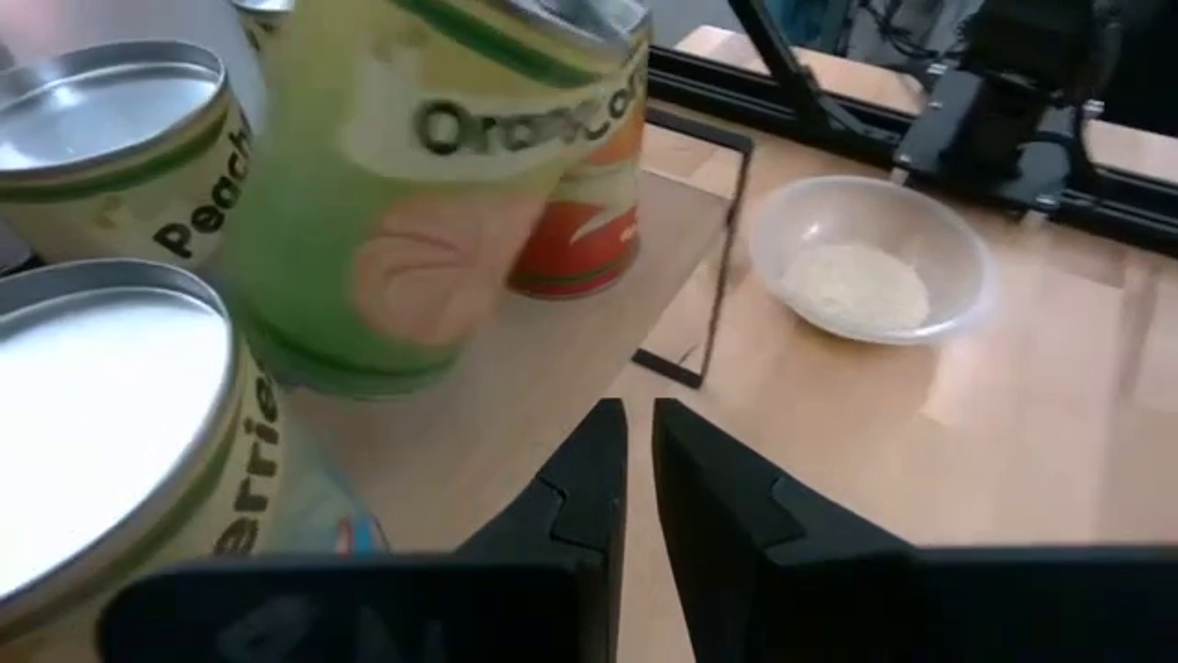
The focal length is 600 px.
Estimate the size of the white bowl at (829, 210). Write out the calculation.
Physical size ≈ 15.6 cm
Edge pixels: (756, 222), (993, 301)
Size in the image = √((993 - 756)² + (301 - 222)²) = 250 px
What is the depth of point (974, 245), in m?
0.401
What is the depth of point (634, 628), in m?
0.290
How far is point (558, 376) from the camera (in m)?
0.211
